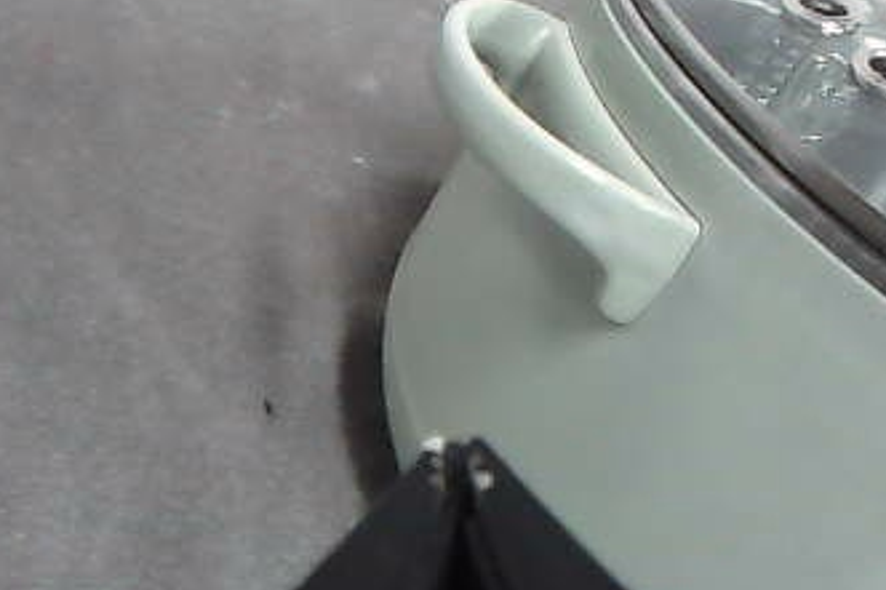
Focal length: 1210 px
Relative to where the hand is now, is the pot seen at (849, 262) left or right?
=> right
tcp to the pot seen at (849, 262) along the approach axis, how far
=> 0.065 m
